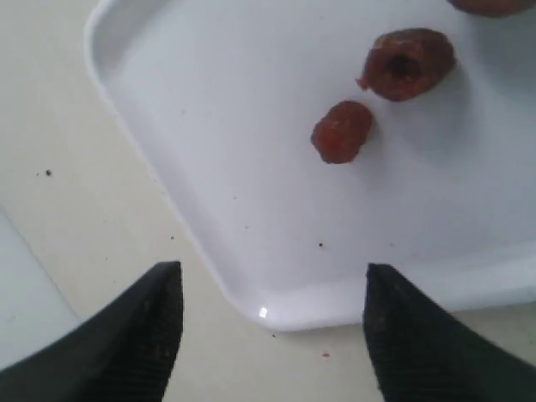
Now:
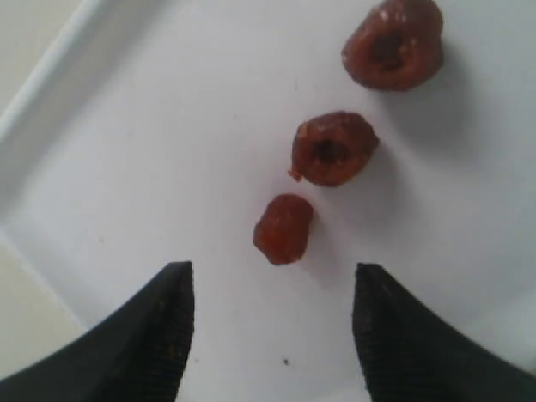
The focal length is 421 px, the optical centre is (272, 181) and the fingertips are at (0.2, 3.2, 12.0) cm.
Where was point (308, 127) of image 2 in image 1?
[387, 40]
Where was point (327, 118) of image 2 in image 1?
[408, 33]
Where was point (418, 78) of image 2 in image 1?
[513, 7]
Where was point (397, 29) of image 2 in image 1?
out of view
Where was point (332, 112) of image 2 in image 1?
[415, 28]
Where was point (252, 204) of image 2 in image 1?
[318, 106]
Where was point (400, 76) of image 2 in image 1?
[496, 2]
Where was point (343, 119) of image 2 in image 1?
[424, 37]
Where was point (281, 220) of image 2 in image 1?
[340, 124]
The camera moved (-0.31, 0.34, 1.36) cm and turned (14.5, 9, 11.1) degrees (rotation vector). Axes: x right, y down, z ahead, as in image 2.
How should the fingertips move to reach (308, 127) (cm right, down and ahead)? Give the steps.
Same point in image 1: (387, 40)
Lens distortion: small
Corrected for the turn = (387, 40) rotated by (-14.5, -9, -11.1) degrees = (297, 141)
Disparity in y = 141 - 127 = 14 px
Pixels from centre = 141 - 181 = -40 px
Depth = (focal length * move down - pixels from centre * move ahead) / disparity = (421 * 0.34 - (-40) * 1.36) / 14 = (143.14 - (-54.4)) / 14 = 197.54 / 14 = 14.1 cm
Right of the camera = (x - centre x) * depth / focal length = (308 - 272) * 14.1 / 421 = 1.2 cm
Down from the camera = (y - centre y) * depth / focal length = (127 - 181) * 14.1 / 421 = -1.8 cm
From the fingertips = (right, down, depth) - fingertips = (1.2, -1.8, 14.1) - (0.2, 3.2, 12.0) = (1.0, -5.0, 2.1) cm
Between the fingers? no
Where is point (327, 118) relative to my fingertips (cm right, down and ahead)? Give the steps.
Same point in image 1: (408, 33)
Lens distortion: small, but the parallax is too slight for a reliable depth
Estimated depth ≈ 13.3 cm
Right of the camera = (x - centre x) * depth / focal length = (327 - 272) * 13.3 / 421 = 1.7 cm
Down from the camera = (y - centre y) * depth / focal length = (118 - 181) * 13.3 / 421 = -2.0 cm
From the fingertips = (right, down, depth) - fingertips = (1.7, -2.0, 13.3) - (0.2, 3.2, 12.0) = (1.5, -5.2, 1.3) cm
Between the fingers? no
